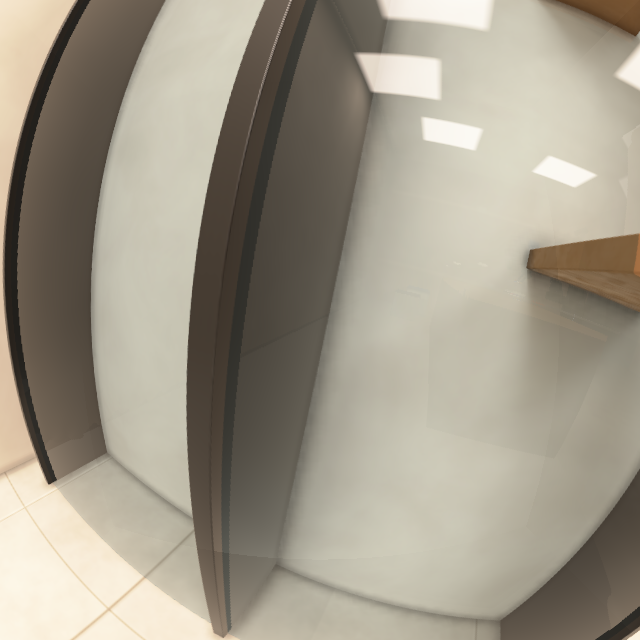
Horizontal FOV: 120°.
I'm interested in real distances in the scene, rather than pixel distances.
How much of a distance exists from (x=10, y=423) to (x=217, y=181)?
1.15m

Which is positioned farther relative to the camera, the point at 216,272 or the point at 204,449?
the point at 204,449

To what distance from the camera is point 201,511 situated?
278 mm

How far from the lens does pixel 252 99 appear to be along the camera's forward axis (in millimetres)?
179

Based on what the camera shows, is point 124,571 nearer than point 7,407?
Yes

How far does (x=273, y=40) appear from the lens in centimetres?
16.4

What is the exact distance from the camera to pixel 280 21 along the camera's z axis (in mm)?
159

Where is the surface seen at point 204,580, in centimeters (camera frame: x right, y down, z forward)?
(-18.1, 40.8, 33.0)

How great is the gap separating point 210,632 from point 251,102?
3.145ft

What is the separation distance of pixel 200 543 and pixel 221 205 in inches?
15.45

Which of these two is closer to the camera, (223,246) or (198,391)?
(223,246)

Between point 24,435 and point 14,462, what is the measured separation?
12.2cm

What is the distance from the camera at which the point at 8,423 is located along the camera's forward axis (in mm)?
596

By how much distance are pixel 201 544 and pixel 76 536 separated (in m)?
0.69

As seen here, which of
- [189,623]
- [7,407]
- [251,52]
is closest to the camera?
[251,52]

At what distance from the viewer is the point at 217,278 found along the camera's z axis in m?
0.21

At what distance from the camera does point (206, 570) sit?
1.038 ft

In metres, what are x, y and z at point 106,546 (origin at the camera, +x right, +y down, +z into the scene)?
(-0.607, 0.644, 0.543)

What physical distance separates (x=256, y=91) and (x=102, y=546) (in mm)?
1055

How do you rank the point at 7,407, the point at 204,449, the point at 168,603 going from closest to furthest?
the point at 204,449 < the point at 168,603 < the point at 7,407

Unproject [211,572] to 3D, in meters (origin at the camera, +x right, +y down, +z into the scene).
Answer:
(-0.156, 0.363, 0.313)

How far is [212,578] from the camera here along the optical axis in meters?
0.32

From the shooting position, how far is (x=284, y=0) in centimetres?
15.3
